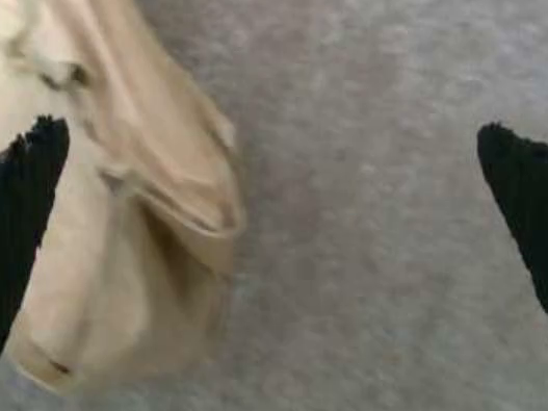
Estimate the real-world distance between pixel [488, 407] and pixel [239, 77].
distance from pixel [488, 407] to pixel [239, 77] is roughly 5.1 in
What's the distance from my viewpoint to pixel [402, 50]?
In this image, the depth of pixel [402, 50] is roughly 8.1 in.
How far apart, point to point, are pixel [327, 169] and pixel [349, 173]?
The segment joining pixel [327, 169] and pixel [349, 173] has a length of 0.4 in.
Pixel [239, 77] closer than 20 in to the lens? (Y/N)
Y
